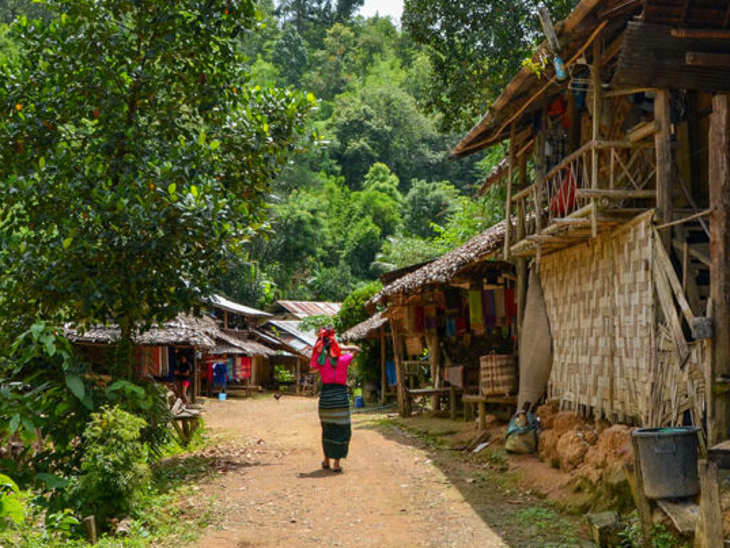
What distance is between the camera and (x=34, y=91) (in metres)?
12.2

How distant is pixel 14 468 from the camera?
35.0 ft

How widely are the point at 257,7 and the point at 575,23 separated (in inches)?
209

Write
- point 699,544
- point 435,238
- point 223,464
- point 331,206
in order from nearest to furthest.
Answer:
point 699,544 < point 223,464 < point 435,238 < point 331,206

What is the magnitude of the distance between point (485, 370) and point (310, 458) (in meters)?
3.31

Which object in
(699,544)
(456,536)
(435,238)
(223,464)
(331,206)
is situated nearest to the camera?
(699,544)

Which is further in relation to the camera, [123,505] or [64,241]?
[64,241]

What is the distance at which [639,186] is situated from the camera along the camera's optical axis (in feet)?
31.9

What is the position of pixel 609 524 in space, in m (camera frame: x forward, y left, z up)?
(7.03, -2.04, -2.08)

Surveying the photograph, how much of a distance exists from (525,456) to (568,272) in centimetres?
269

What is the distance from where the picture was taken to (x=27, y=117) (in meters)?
12.0

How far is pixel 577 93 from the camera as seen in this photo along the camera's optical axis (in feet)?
37.8

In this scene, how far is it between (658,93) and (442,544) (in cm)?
488

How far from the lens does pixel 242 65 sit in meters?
14.0

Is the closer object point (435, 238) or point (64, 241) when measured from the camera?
point (64, 241)

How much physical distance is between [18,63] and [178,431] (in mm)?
7237

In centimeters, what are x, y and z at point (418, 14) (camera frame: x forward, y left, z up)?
(1974, -124, 602)

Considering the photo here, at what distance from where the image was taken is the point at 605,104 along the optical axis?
416 inches

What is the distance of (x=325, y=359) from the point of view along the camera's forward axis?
11371mm

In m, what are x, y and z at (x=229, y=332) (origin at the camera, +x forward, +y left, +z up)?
(36.81, 5.51, -2.39)

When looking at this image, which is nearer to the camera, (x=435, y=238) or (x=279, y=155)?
(x=279, y=155)

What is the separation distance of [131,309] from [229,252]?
60.1 inches

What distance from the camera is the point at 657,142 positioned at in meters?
8.60
